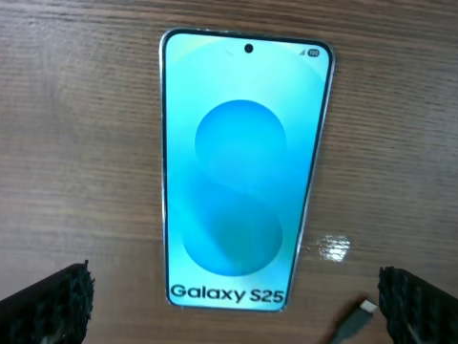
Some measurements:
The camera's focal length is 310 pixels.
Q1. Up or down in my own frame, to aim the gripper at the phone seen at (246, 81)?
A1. up

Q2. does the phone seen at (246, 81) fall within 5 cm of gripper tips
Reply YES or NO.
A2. NO

